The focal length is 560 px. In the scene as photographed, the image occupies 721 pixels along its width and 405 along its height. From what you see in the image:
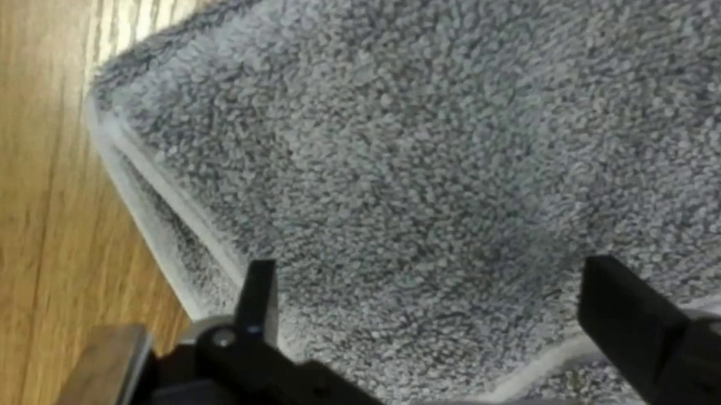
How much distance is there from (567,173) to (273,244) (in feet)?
0.289

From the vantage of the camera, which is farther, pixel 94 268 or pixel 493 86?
pixel 94 268

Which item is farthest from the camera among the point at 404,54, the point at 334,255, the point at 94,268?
the point at 94,268

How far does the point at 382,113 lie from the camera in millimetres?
154

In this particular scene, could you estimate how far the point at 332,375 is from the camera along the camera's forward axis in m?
0.093

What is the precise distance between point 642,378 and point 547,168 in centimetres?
6.0

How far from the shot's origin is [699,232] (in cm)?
16.4

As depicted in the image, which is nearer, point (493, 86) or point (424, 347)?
point (493, 86)

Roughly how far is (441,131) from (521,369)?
8.4 centimetres

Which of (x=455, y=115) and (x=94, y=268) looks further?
(x=94, y=268)

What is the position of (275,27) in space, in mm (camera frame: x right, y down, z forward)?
(-22, -45, 144)

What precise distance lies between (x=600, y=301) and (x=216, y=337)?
0.335 feet

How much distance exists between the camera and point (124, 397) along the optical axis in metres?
0.092

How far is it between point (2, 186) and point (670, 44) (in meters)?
0.204

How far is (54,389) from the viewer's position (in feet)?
0.717

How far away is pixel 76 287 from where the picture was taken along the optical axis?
0.199 m

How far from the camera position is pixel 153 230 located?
17.4 cm

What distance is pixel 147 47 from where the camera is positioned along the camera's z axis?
0.145 m

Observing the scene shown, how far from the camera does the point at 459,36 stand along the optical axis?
147 mm

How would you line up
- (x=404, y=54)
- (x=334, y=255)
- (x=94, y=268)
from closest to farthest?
(x=404, y=54), (x=334, y=255), (x=94, y=268)

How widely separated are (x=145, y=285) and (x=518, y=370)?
0.132 metres

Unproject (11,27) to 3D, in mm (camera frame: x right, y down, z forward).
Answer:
(-101, -51, 162)

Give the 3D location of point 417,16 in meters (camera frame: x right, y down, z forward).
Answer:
(0.014, -0.047, 0.144)
